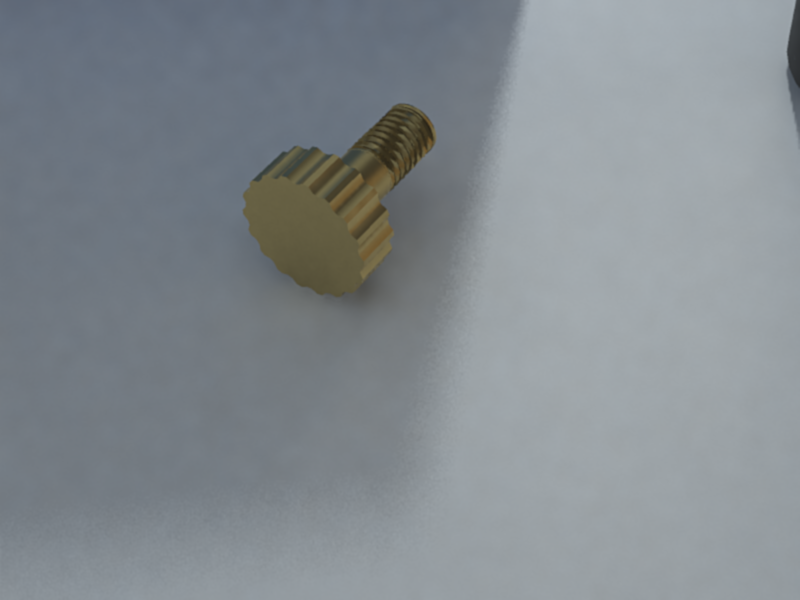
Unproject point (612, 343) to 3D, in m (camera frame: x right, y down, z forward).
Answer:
(0.054, 0.011, 0.402)

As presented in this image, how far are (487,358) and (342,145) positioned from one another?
9.1 centimetres

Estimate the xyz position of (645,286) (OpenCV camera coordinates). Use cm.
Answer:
(6.4, -0.4, 41.6)

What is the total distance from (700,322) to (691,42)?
0.117m

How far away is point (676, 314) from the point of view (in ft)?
1.341

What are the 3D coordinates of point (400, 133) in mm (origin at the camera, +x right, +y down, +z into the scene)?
(0, -44, 421)

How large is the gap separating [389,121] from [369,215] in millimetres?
39

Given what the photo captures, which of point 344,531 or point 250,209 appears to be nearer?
point 344,531

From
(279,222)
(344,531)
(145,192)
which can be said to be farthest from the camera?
(145,192)

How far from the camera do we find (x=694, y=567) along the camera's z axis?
1.167 ft

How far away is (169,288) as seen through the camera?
419mm

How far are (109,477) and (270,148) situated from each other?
12.2cm

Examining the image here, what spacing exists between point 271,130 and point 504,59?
0.076 metres

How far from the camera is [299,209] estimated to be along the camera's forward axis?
0.397 meters

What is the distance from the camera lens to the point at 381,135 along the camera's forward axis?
42.0cm

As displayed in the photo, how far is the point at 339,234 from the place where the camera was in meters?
0.394

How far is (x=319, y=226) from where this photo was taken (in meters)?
0.397

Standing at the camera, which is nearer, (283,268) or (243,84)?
(283,268)

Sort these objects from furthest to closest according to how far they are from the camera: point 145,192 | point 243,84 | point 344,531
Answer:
point 243,84 → point 145,192 → point 344,531

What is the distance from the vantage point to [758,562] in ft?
1.168

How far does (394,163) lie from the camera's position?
16.44 inches

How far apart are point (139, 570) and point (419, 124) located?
0.467ft
